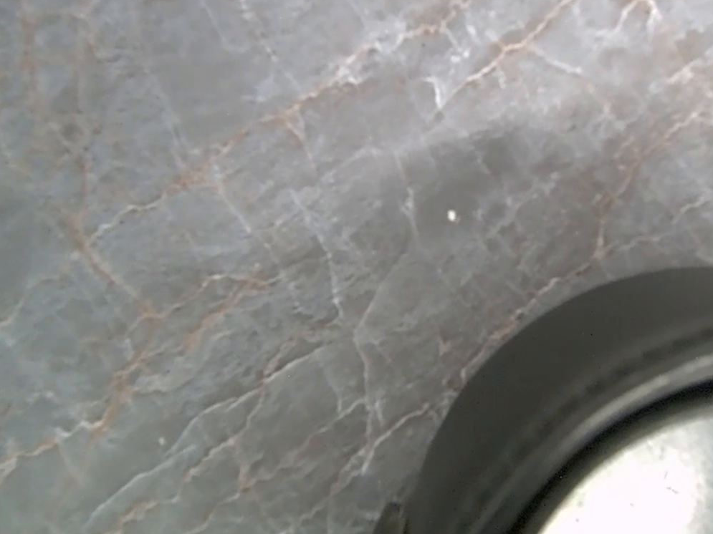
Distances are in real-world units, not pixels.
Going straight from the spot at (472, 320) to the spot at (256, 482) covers 0.05 m.
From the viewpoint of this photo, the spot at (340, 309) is 0.10 m away.
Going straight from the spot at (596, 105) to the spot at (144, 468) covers 0.11 m.
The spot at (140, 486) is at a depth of 0.10 m.
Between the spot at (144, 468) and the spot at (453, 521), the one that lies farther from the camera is the spot at (144, 468).
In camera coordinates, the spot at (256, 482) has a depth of 0.10 m.
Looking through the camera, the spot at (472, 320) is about 0.10 m away.
